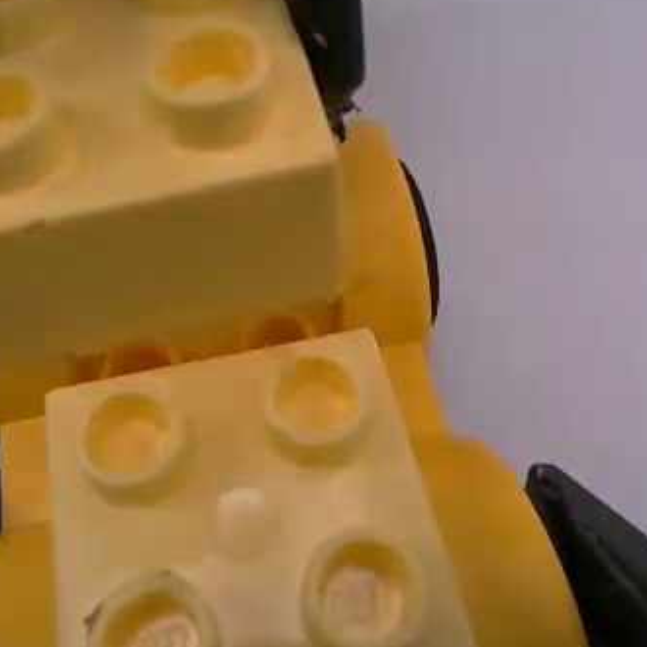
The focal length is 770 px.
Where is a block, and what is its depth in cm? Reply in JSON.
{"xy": [249, 544], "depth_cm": 6.3}
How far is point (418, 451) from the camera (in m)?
0.079
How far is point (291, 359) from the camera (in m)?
0.072
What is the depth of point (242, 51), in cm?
6.3
